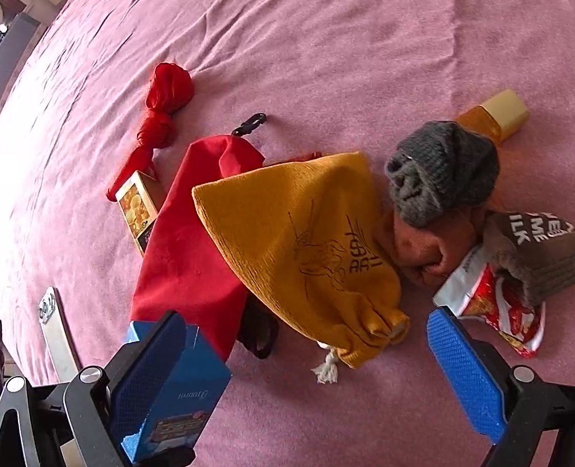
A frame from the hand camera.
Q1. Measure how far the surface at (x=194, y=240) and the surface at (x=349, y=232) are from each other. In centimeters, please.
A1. 12.1 cm

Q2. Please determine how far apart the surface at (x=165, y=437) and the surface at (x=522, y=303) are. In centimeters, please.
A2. 23.2 cm

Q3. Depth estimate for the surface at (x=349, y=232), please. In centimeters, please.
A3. 17.8 cm

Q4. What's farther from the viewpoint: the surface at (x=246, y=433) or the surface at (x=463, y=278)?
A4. The surface at (x=246, y=433)

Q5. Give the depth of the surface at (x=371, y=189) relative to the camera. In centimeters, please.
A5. 19.6 cm

